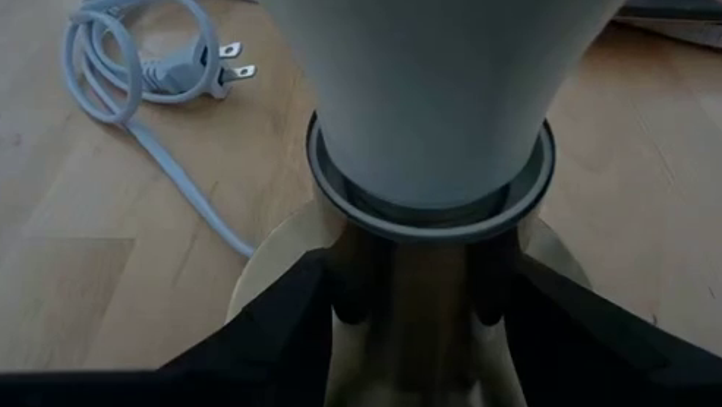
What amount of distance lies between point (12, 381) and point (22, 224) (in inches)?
6.32

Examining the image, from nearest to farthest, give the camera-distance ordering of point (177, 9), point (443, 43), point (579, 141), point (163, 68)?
point (443, 43) < point (579, 141) < point (163, 68) < point (177, 9)

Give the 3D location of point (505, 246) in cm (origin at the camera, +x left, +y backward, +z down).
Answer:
(-2.3, -7.5, 0.7)

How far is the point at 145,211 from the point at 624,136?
0.180 m

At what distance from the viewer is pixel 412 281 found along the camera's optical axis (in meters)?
0.077

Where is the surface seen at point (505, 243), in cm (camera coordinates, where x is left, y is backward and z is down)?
(-2.3, -7.4, 0.6)

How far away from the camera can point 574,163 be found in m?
0.172

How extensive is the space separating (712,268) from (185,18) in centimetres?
26.0

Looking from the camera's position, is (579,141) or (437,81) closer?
(437,81)

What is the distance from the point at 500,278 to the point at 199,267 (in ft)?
0.333

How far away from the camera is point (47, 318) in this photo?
14.4 cm

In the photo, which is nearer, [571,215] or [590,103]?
[571,215]

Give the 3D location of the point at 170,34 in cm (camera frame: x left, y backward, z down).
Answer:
(9.8, -24.5, -8.8)

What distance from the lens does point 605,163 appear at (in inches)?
6.72

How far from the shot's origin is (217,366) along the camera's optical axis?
6.0 centimetres

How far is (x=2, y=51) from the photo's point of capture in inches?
9.66

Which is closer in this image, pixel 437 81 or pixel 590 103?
pixel 437 81

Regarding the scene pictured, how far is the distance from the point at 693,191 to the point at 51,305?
21.2 centimetres

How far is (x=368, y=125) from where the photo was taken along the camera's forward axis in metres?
0.058

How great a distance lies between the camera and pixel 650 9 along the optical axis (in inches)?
7.88

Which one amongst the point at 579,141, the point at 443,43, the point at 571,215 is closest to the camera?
the point at 443,43

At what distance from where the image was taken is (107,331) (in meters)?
0.140

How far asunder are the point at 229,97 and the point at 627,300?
6.73 inches
